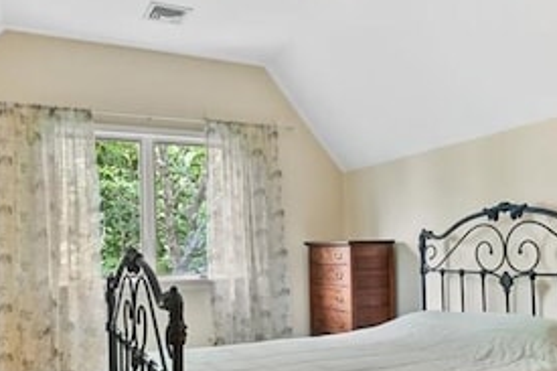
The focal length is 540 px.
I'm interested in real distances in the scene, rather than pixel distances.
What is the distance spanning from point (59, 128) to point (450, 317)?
3.16m

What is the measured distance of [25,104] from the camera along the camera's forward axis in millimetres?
4251

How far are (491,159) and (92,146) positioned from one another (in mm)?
2969

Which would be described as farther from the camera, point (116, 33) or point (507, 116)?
point (116, 33)

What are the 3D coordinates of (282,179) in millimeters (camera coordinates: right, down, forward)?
(47, -33, 5074)

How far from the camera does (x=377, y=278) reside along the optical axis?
178 inches

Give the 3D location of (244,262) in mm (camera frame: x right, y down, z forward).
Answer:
(-290, 685, 4674)

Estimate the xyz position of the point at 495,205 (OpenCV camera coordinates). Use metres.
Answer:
(1.47, 0.15, 3.61)

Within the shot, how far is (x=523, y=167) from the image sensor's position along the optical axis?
11.3 feet

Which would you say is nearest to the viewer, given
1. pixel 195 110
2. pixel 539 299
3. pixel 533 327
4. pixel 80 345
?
pixel 533 327

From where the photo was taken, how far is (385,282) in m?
4.54

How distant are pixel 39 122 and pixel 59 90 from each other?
1.08ft

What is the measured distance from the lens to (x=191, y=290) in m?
4.64

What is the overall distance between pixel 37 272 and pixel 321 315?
2347 millimetres

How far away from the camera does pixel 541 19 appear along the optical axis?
2888 millimetres

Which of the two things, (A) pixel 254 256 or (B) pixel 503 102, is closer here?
(B) pixel 503 102

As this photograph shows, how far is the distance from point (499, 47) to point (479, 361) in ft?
5.87

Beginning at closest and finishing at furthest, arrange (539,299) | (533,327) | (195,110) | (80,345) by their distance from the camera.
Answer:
(533,327), (539,299), (80,345), (195,110)

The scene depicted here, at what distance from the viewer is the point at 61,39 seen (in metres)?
4.46

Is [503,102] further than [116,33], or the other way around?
[116,33]

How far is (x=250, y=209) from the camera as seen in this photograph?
15.7 ft

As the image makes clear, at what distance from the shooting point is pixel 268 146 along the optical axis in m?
4.95

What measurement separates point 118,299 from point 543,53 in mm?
2792
